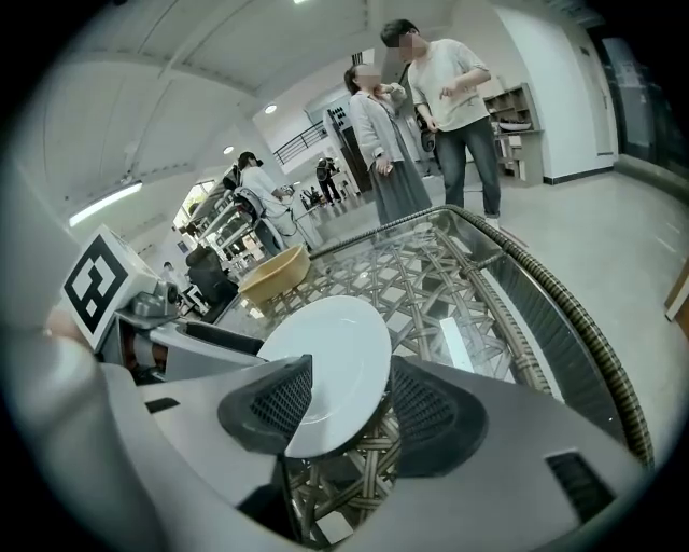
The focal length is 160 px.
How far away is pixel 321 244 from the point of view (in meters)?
2.838

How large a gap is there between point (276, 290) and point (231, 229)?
2989mm

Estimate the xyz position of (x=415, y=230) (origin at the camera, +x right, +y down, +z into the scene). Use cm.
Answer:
(11.4, -8.0, 26.0)

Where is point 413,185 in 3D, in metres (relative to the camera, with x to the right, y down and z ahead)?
(0.520, -0.723, 1.137)

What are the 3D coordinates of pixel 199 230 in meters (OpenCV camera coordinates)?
(-2.871, -0.909, 2.423)

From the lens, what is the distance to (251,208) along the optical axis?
1.429 m

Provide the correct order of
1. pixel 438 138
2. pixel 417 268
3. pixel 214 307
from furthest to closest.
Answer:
pixel 214 307, pixel 438 138, pixel 417 268

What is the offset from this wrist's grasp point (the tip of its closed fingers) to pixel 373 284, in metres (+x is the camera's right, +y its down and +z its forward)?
(0.040, -0.044, 0.105)

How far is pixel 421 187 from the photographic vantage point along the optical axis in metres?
1.176

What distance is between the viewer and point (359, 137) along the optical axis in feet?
3.080

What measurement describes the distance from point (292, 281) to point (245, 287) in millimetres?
135

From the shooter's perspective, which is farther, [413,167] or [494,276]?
[413,167]

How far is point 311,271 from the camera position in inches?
13.24

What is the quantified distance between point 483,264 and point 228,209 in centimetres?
308.8

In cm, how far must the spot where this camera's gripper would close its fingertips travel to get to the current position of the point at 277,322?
18.5

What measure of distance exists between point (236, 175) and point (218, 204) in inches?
28.46

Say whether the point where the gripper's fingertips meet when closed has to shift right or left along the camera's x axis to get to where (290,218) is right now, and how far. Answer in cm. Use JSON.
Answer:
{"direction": "left", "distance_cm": 63.8}

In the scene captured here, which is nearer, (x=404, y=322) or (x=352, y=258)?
(x=404, y=322)

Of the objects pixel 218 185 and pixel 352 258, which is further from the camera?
pixel 218 185

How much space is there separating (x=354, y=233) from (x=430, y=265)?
2.400m

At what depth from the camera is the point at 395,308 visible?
0.163m

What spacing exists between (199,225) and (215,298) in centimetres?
202.2

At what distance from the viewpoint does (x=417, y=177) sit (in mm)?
1139

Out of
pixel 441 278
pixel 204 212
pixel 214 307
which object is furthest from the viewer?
pixel 204 212

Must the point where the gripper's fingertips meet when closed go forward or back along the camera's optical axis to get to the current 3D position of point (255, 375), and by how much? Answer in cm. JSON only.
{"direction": "back", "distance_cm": 4.5}

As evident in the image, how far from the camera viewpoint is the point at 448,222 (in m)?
0.225

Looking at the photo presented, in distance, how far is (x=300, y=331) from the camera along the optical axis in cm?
14.8
